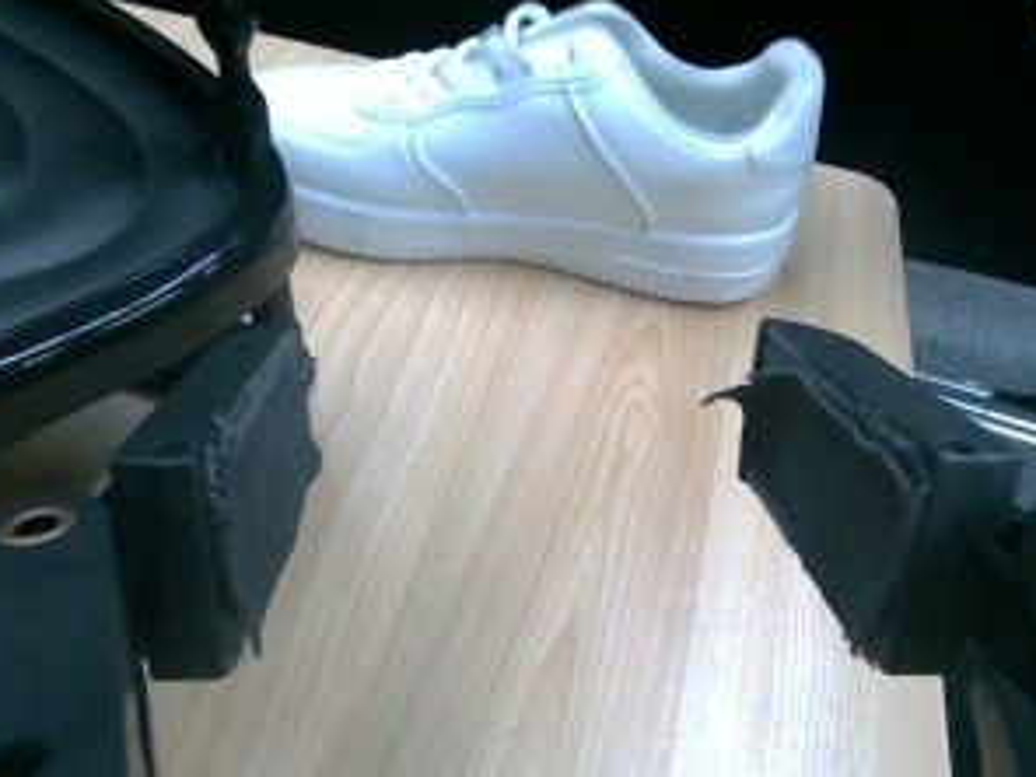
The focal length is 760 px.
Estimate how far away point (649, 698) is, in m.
0.24
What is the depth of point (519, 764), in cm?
22.2
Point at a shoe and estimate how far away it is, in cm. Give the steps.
Position in the image: (544, 148)
Edges: (516, 259), (550, 16)
Apparent size = sqrt((550 - 516)^2 + (259 - 16)^2) = 245 px
Actual size ≈ 10.4 cm
Depth = focal length * actual size / apparent size = 760 * 10.4 / 245 = 32.3 cm
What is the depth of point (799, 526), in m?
0.09
